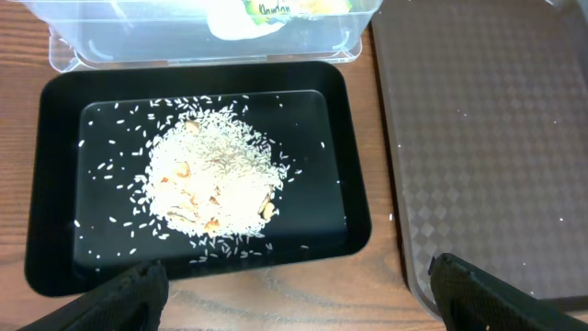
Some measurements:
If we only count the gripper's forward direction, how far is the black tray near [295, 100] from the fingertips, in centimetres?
25.2
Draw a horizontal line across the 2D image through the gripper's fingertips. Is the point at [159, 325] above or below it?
below
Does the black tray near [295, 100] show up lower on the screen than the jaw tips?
no
